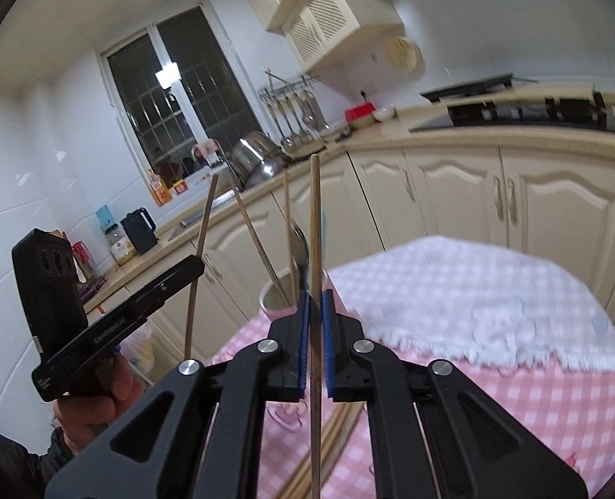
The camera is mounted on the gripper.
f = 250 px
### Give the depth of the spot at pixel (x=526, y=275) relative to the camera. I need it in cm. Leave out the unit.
23

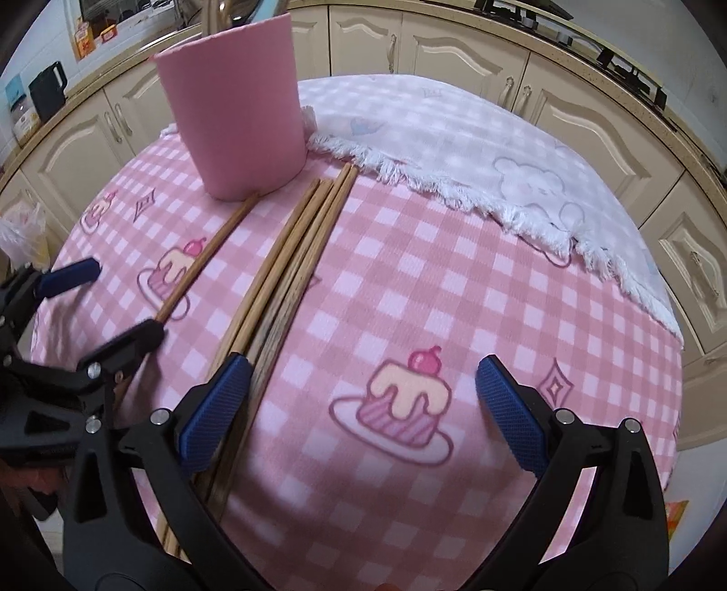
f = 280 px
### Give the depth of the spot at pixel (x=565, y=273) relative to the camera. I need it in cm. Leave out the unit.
14

